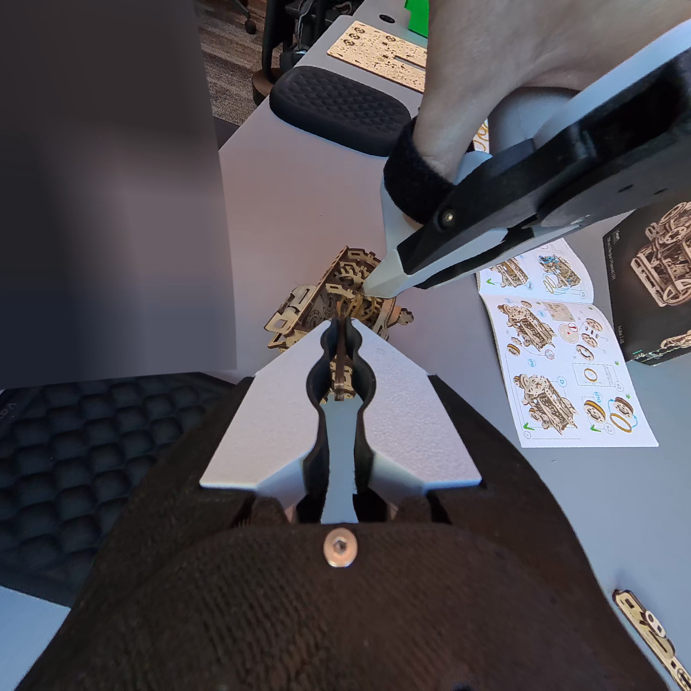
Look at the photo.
The camera sees the spot at x=567, y=681 at a depth of 1.5 inches.
Comparing how far the spot at x=316, y=329 and the spot at x=660, y=133 are from the camera, the farther is the spot at x=316, y=329.
Along the viewing axis, the spot at x=658, y=164 lies beyond the spot at x=462, y=533 by 0.9 inches.
In camera coordinates, the spot at x=507, y=31 has a depth of 3.2 inches.
The distance between the lens and the spot at x=465, y=55 is 3.4 inches.
